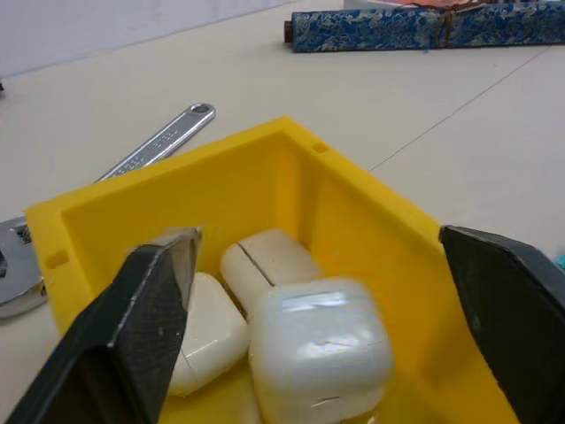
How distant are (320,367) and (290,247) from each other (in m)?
0.074

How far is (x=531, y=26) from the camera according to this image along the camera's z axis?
47.7 cm

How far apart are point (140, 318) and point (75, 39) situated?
0.524m

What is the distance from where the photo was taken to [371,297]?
145 millimetres

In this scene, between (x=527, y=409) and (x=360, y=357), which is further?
(x=360, y=357)

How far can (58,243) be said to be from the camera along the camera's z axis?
0.404 ft

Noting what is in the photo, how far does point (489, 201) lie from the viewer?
24.8cm

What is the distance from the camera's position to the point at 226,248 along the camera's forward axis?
190mm

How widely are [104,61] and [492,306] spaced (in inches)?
20.77

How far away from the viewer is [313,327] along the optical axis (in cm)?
13.0

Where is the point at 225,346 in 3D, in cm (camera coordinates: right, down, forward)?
(-2.5, 6.0, 15.3)

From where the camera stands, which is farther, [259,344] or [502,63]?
[502,63]

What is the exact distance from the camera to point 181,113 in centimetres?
33.4

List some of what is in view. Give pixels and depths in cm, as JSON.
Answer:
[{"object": "glossy white case", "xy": [322, 350], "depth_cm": 12.4}]

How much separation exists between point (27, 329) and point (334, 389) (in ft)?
0.543

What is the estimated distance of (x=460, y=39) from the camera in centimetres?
48.1

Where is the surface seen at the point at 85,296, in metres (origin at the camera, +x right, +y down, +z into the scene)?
(-0.063, 0.027, 0.109)

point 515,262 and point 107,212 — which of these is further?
point 107,212
